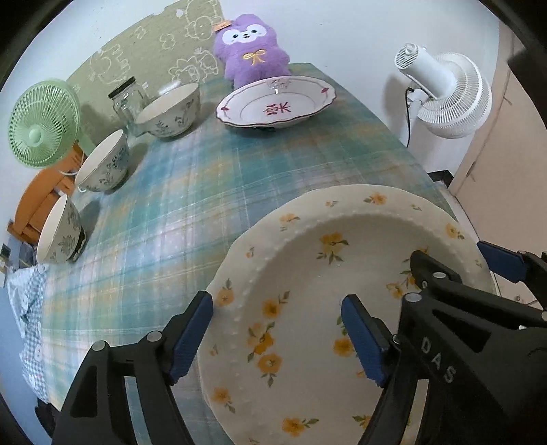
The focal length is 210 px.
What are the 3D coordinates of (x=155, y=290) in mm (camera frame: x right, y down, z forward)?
(-121, 52, 182)

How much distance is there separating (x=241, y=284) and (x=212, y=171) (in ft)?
0.57

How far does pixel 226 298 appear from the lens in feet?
0.40

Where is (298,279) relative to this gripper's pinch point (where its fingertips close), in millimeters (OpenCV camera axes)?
(15, -8, 8)

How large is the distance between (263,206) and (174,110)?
21.4 centimetres

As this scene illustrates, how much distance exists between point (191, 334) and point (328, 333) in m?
0.09

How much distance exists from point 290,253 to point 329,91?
0.26 metres

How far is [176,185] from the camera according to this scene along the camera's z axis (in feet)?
0.81

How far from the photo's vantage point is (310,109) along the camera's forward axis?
266mm

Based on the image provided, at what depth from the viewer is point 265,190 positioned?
211 mm

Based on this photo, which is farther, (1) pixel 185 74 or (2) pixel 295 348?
(1) pixel 185 74

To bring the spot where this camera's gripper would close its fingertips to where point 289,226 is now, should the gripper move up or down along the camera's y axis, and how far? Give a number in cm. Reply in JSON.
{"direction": "up", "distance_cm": 4.3}

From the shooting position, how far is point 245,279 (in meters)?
0.12

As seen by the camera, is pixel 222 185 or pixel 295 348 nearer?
pixel 295 348

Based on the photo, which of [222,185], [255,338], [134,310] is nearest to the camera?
[255,338]

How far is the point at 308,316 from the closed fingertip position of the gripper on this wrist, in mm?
28

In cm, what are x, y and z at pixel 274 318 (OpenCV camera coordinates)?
(-0.1, 5.2, 12.9)

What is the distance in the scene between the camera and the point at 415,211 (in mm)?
123

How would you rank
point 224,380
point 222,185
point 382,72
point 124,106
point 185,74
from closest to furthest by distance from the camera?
point 224,380
point 222,185
point 124,106
point 185,74
point 382,72

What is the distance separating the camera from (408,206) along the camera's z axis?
125 millimetres

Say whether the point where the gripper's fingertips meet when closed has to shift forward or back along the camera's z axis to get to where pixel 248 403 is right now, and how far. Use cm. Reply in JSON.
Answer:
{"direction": "back", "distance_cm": 3.7}

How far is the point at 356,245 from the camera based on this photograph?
13.9 centimetres

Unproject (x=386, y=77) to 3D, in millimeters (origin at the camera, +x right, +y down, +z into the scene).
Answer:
(354, -513, 451)

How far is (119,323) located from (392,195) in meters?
0.29

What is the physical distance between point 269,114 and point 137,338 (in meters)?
0.33

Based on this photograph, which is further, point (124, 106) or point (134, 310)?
point (124, 106)

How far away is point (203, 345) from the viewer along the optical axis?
107 mm
